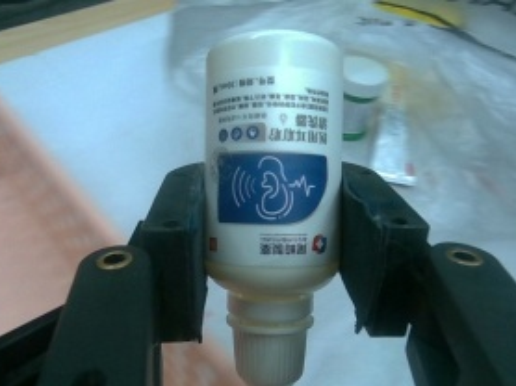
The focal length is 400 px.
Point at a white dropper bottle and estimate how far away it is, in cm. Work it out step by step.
Location: (271, 69)
Edge pixels: (206, 224), (336, 224)
Apparent size = 336 − 206 = 130 px
Real size ≈ 3.1 cm
Distance = focal length × real size / apparent size = 400 × 3.1 / 130 = 9.5 cm
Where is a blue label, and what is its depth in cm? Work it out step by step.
Location: (271, 182)
Edge pixels: (219, 188), (325, 188)
Apparent size = 325 − 219 = 106 px
Real size ≈ 2.4 cm
Distance = focal length × real size / apparent size = 400 × 2.4 / 106 = 9.1 cm
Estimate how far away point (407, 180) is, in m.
0.31
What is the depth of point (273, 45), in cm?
8.9
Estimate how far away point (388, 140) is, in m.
0.33
